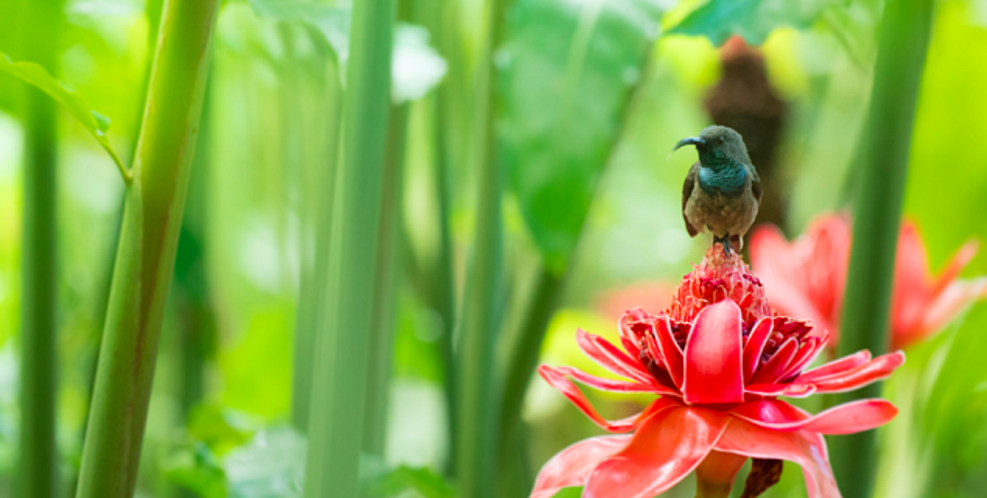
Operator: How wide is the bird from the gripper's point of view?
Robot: about 1.8 inches
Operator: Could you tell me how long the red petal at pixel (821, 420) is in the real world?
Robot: about 3.4 inches
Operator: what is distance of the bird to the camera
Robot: about 24.5 inches
